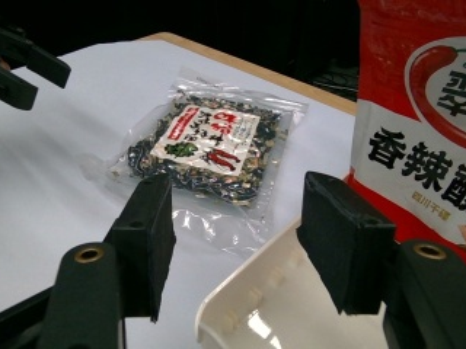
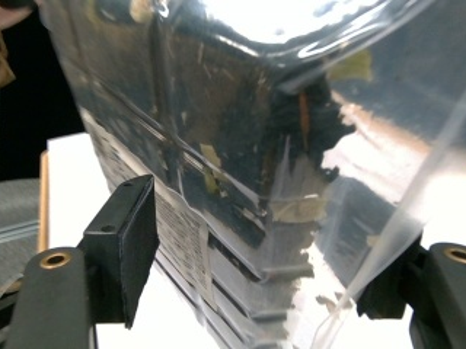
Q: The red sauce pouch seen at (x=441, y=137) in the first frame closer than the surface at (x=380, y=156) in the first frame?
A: yes
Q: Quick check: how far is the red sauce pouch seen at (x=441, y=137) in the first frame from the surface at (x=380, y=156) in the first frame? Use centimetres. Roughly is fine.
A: Approximately 4 centimeters.
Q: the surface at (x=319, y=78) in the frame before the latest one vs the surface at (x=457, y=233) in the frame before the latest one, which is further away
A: The surface at (x=319, y=78) in the frame before the latest one, I'd say.
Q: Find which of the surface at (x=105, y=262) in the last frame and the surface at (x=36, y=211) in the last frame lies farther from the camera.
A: The surface at (x=36, y=211) in the last frame is the farther one.
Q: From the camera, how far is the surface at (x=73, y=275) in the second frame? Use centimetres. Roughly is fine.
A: About 6 centimeters.
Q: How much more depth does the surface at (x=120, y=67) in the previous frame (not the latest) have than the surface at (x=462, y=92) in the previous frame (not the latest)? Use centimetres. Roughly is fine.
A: 35 centimeters.
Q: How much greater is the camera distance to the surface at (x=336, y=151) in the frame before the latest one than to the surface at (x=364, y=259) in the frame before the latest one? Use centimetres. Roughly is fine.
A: The surface at (x=336, y=151) in the frame before the latest one is 31 centimeters farther back.
